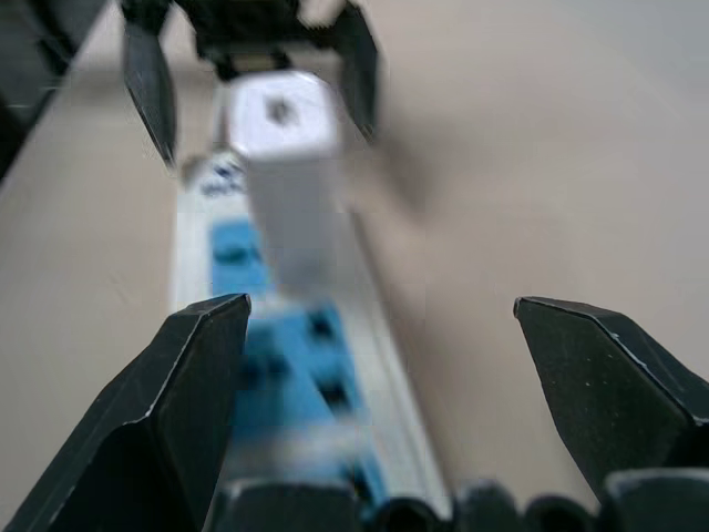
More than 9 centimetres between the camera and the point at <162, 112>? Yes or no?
Yes.
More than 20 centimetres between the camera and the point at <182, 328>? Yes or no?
No.
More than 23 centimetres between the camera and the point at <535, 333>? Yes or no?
No.
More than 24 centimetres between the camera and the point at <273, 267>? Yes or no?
No.
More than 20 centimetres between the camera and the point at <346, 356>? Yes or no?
No.
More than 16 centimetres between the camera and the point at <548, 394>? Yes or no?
No.
